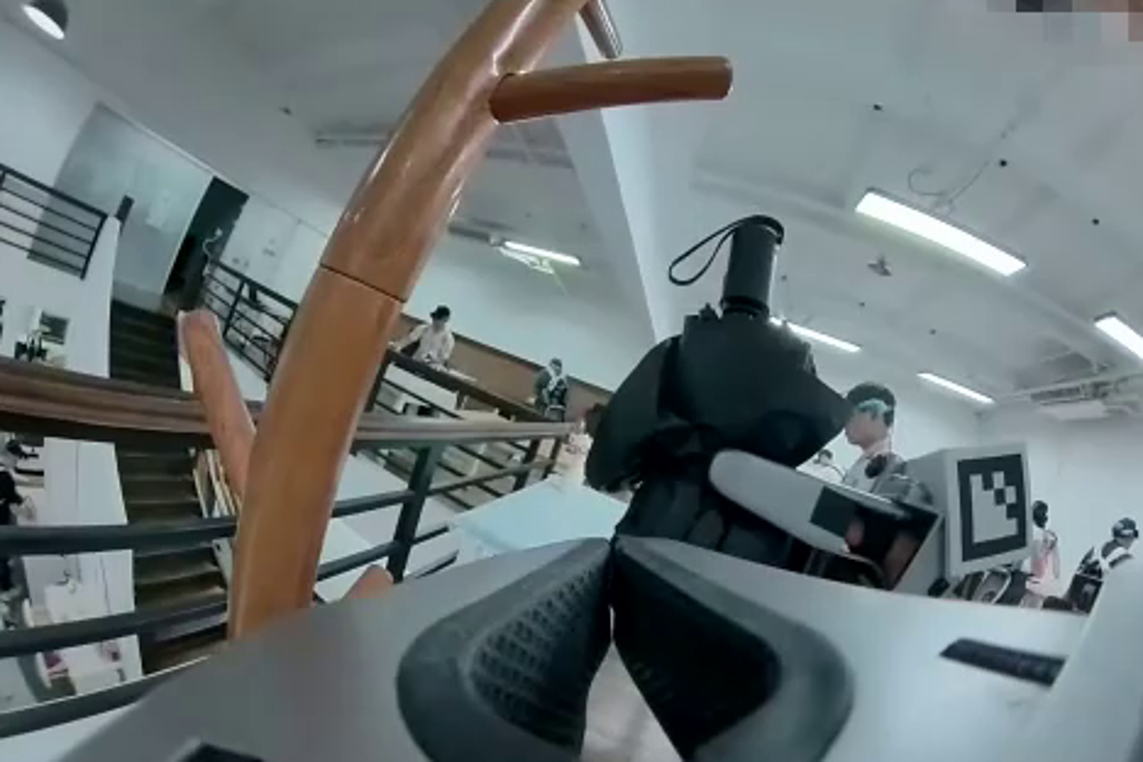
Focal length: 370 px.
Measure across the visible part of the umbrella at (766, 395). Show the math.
Physical span ~ 12.4 cm
Edges: (639, 361), (849, 418)
Span in pixels = sqrt((849 - 639)**2 + (418 - 361)**2) = 218 px
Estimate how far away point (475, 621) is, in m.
0.061
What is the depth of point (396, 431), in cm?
86.3
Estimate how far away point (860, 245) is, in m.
3.621
